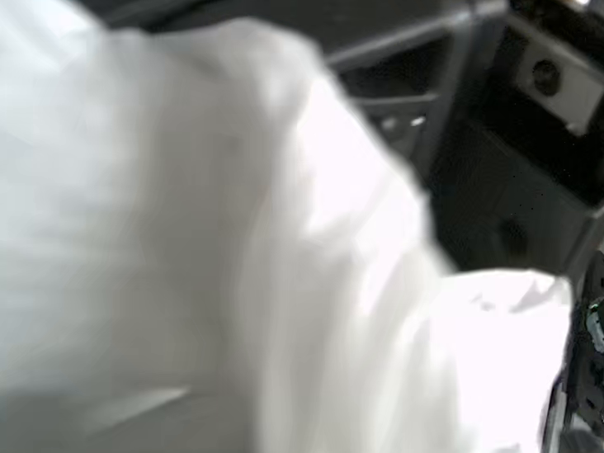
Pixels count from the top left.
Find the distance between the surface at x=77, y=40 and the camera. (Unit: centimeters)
Roughly 5.6 cm.
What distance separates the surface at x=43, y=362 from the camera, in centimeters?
That's 6.1 cm.
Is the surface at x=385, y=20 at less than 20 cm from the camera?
Yes
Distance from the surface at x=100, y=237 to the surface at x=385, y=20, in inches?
Somewhere around 1.8 in.
